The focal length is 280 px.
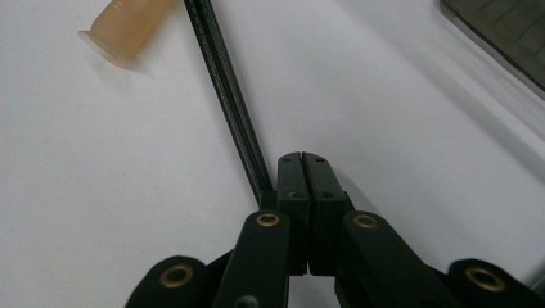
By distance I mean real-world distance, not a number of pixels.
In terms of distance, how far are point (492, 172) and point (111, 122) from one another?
159 mm

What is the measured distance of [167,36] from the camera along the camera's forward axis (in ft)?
0.43

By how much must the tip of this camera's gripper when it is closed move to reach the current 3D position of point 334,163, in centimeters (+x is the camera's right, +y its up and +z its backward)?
(1.7, 0.5, -0.1)

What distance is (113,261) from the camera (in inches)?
4.12

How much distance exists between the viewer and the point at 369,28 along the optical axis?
129mm

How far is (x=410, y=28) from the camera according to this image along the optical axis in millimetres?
129

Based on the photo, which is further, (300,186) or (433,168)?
(433,168)

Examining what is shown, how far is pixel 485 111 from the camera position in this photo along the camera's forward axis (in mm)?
118

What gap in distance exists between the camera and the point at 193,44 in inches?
5.06

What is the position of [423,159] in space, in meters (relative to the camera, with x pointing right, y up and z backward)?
(0.062, -0.002, -0.113)

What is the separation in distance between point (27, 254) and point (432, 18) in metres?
0.20

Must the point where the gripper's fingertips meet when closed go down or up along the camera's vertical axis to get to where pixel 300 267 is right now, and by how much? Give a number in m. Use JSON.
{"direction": "down", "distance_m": 0.022}

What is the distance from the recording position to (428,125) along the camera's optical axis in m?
0.12

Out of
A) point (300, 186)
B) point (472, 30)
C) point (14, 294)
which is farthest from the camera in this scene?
point (472, 30)

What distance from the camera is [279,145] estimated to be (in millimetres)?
115

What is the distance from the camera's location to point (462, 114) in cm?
11.8

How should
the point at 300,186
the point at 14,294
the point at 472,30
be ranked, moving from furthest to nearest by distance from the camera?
the point at 472,30
the point at 14,294
the point at 300,186

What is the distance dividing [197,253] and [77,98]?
87 mm

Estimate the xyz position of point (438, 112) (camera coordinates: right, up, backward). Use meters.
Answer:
(0.071, 0.018, -0.118)

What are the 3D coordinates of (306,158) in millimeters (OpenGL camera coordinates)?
(12, -1, -96)

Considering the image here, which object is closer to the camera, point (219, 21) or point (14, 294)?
point (14, 294)

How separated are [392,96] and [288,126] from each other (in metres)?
0.05

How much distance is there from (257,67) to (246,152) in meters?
0.04

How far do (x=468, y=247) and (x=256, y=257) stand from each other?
0.09 m

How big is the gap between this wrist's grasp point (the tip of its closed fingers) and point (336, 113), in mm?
32

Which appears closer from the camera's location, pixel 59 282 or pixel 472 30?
pixel 59 282

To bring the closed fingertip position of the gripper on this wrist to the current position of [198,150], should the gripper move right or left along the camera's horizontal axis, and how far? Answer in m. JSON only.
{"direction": "left", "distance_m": 0.039}
